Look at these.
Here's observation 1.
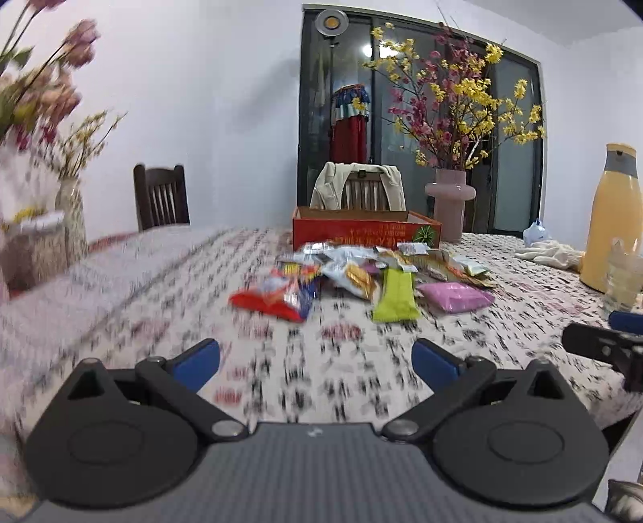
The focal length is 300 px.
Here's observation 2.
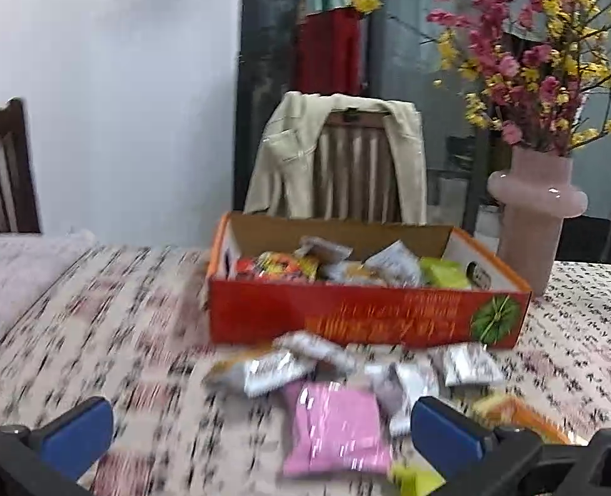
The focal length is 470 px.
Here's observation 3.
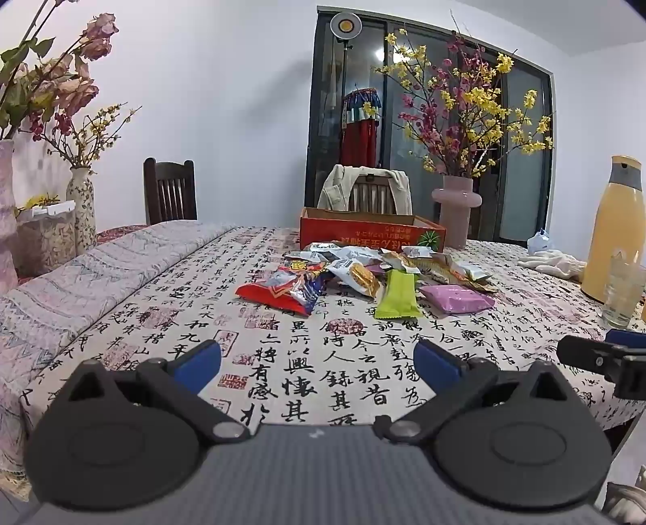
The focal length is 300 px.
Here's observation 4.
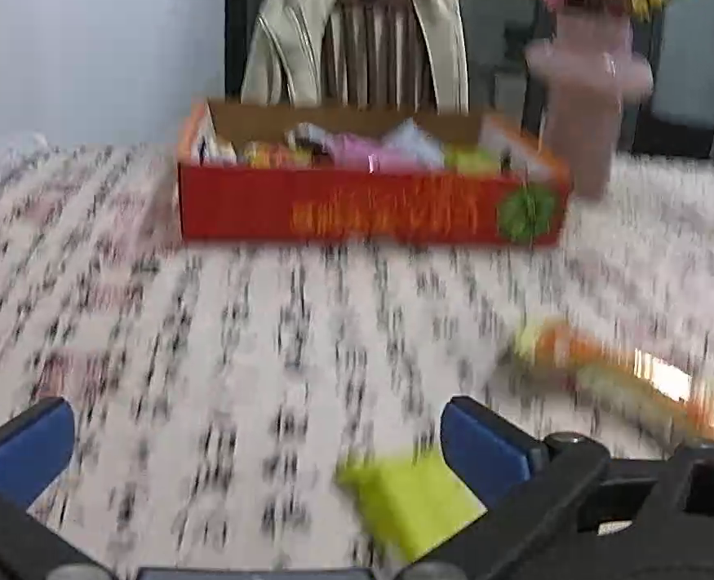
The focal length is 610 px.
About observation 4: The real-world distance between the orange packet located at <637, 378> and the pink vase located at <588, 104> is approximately 37.6 cm.
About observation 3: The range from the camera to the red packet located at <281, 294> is 34.5 cm.
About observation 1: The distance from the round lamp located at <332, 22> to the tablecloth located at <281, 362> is 184.9 cm.
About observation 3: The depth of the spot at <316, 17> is 170.6 cm.
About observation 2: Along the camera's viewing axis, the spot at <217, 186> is 186.3 cm out.
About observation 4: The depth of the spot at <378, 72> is 133.5 cm.
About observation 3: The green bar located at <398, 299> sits 34.8 cm from the camera.
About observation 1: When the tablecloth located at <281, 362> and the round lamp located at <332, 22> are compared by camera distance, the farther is the round lamp.
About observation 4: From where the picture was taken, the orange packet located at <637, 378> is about 32.0 cm away.
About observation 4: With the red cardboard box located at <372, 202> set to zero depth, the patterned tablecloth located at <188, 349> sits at -12.0 cm.
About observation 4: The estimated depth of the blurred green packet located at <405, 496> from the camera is 24.1 cm.
